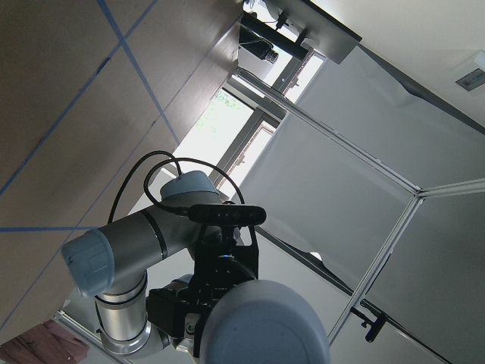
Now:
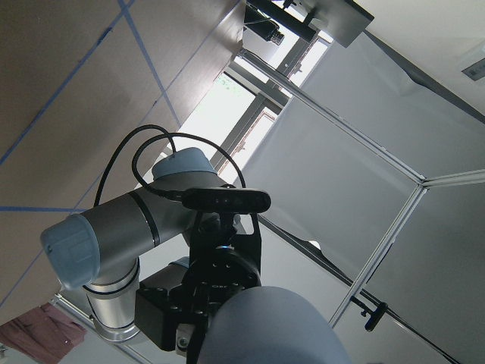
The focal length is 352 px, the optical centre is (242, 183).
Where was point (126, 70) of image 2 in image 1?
[125, 94]
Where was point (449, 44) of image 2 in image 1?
[442, 56]
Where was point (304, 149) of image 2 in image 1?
[302, 162]
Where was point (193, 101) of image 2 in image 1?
[191, 119]
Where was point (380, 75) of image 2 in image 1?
[376, 87]
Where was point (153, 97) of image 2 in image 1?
[151, 118]
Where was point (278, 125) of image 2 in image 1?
[276, 139]
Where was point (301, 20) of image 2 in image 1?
[294, 40]
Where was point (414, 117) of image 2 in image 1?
[410, 128]
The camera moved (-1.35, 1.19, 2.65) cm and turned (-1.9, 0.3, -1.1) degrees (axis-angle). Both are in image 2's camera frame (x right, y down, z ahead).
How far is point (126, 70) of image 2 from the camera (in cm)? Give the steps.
Same point in image 1: (125, 94)
Lens distortion: small
Without the rotation = (125, 94) rotated by (1.9, -0.3, 1.1) degrees = (124, 79)
Disparity in y = 79 - 70 = 9 px, too small to triangulate
Depth ≈ 69.5 cm
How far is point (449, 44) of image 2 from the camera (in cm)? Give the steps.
Same point in image 1: (442, 56)
Lens distortion: small
Without the rotation = (442, 56) rotated by (1.9, -0.3, 1.1) degrees = (445, 47)
Disparity in x = 445 - 449 = -4 px, too small to triangulate
Depth ≈ 227.1 cm
